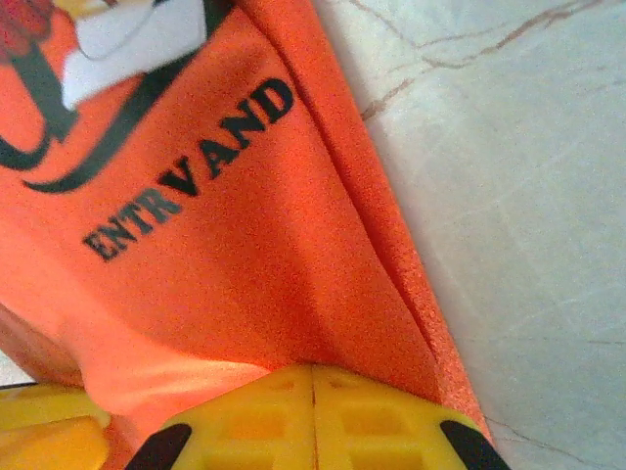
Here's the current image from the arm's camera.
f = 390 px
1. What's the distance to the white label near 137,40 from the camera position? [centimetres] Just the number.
6.5
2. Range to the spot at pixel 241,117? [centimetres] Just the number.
6.5
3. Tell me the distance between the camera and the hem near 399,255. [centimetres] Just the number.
6.6
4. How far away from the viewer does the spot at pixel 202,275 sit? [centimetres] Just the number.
8.5
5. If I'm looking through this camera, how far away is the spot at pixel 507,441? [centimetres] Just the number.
7.5
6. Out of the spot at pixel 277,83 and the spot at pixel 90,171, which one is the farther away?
spot at pixel 90,171
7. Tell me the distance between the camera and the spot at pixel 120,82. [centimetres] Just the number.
6.9
